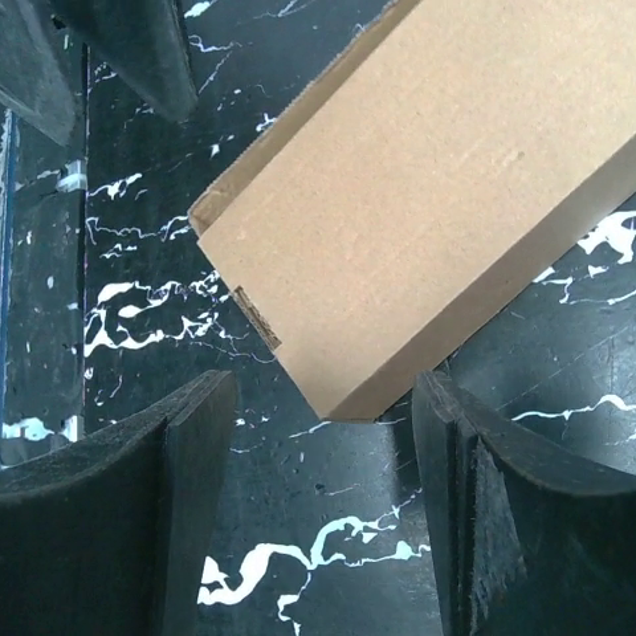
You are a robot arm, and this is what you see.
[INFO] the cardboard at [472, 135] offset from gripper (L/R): Right: 4.9 cm
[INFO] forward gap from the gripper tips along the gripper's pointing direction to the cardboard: 7.0 cm
